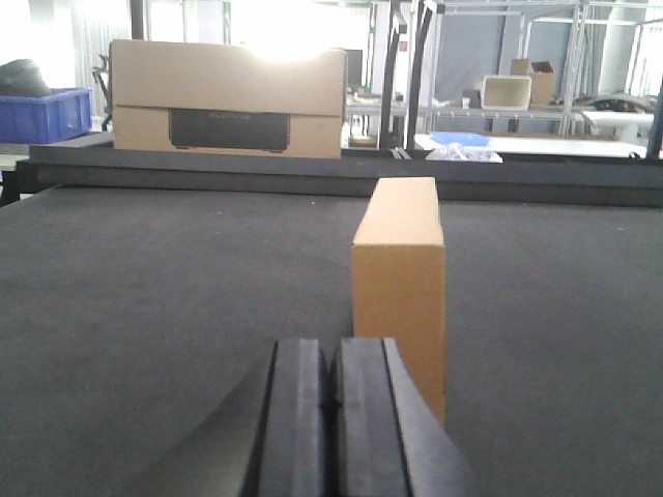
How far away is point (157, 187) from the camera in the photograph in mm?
1089

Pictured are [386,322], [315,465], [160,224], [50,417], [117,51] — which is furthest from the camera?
[117,51]

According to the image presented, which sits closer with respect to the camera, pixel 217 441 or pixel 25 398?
pixel 217 441

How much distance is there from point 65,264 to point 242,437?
25.90 inches

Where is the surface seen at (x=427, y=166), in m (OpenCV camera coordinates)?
(0.218, -0.126, 1.056)

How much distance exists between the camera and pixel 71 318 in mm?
523

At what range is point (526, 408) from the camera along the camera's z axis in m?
0.407

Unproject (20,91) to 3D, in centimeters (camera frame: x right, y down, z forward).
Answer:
(-101.0, -45.6, 173.4)

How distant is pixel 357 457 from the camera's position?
0.263 ft

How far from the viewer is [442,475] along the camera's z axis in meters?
0.077

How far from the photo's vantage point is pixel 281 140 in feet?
3.546

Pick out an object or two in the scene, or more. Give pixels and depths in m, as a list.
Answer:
- blue crate [46, 113]: 1.675 m

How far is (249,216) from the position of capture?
908 mm

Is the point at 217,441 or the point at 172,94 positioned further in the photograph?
the point at 172,94

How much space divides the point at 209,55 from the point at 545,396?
2.906 feet

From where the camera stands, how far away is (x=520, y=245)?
2.638 feet

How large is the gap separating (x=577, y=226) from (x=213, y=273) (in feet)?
2.161

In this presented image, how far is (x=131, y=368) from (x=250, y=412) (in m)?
0.389
